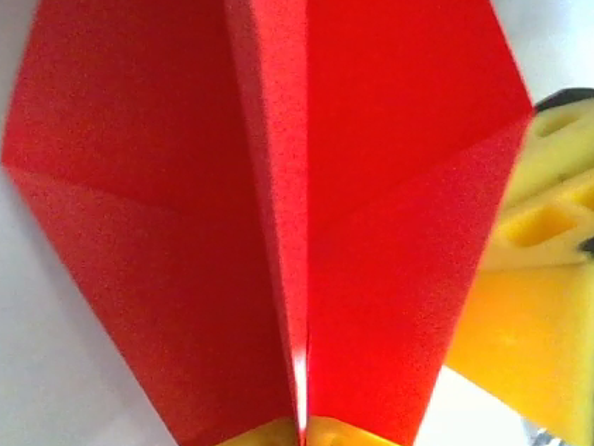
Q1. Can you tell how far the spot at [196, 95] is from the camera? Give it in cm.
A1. 7.1 cm, roughly.

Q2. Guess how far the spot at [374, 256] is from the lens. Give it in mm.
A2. About 83 mm.

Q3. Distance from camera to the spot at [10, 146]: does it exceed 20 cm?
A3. No.

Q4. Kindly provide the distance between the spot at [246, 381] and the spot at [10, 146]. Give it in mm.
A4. Looks like 49 mm.

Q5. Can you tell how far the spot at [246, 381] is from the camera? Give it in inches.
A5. Looks like 3.4 in.

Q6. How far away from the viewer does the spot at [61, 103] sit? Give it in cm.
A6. Depth: 7.5 cm.

